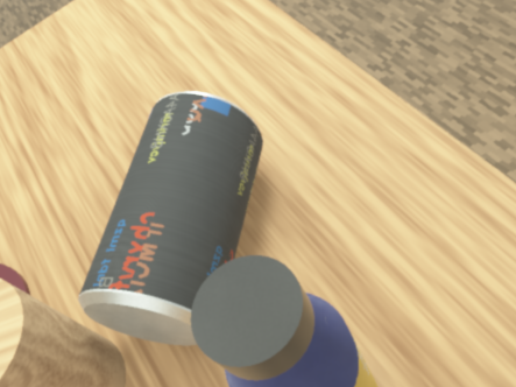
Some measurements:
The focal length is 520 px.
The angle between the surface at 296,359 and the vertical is 5°.
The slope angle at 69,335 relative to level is 90°.
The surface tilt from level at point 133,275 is 14°.
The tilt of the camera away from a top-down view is 39°.
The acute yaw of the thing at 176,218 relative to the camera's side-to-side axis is 77°.
